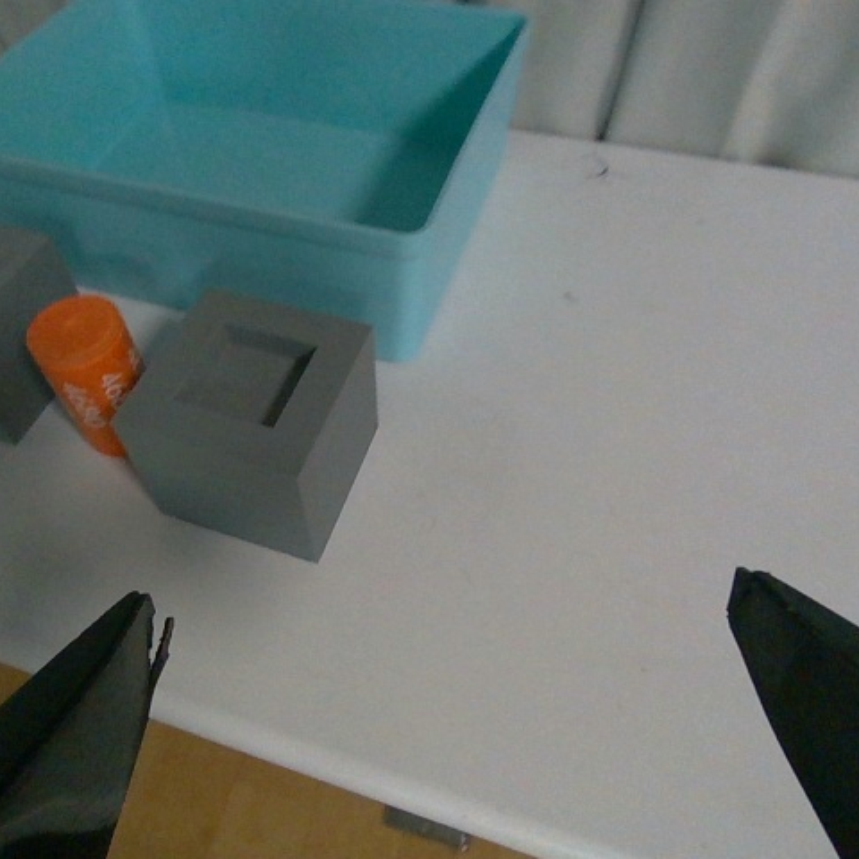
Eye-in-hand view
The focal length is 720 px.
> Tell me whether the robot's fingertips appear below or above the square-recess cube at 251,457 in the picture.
below
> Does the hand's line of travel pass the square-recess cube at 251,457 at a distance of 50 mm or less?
no
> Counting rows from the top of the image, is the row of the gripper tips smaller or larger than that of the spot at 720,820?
smaller
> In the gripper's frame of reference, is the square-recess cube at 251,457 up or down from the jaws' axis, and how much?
84 mm down
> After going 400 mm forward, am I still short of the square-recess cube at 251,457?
no
